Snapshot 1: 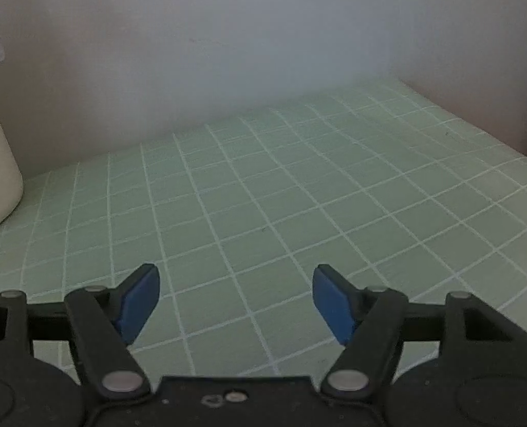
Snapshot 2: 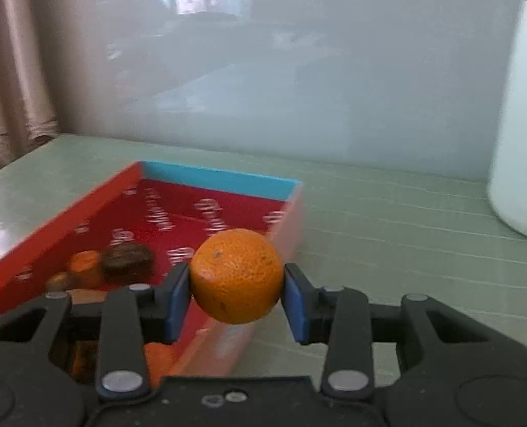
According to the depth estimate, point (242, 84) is 20 inches from the camera.
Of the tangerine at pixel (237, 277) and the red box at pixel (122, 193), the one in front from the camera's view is the tangerine.
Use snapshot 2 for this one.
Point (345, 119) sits 18 inches from the camera.
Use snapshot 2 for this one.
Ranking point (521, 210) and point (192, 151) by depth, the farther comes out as point (192, 151).
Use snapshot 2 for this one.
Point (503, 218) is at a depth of 13 inches.
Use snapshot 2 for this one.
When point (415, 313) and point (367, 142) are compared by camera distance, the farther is point (367, 142).
